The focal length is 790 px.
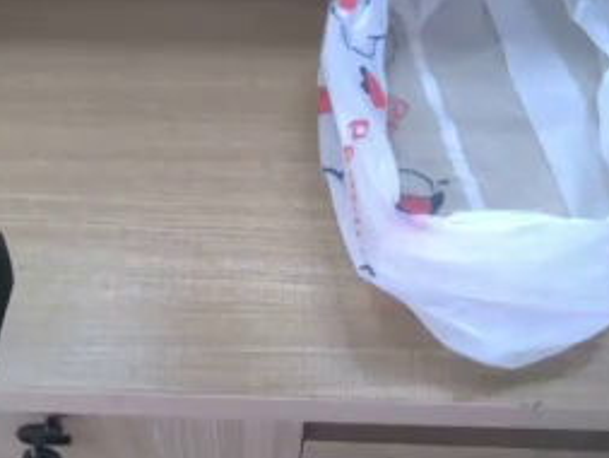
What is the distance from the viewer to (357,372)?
42.2 cm

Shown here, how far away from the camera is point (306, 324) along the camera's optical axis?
43.9cm

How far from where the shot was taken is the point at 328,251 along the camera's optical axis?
0.470m

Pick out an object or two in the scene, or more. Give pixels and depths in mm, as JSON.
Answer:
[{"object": "desk", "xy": [73, 203], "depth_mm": 478}, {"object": "shopping bag", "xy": [506, 107], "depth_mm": 552}]

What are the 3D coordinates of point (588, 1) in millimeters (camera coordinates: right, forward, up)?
(186, 566, 150)

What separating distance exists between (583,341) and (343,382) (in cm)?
13.3

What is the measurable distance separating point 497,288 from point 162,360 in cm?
17.4

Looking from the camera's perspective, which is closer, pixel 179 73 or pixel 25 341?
pixel 25 341

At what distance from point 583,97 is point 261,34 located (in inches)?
8.76

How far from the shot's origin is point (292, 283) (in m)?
0.454

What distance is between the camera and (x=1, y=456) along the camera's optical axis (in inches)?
18.92

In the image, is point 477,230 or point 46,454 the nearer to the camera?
point 477,230

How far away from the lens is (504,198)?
1.656 feet

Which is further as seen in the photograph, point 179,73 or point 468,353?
point 179,73

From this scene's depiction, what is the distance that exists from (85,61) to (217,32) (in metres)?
0.096

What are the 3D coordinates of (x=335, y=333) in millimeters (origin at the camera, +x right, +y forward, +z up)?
(15, 437, -58)

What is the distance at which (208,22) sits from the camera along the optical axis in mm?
589

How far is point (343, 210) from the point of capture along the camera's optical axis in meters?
0.451
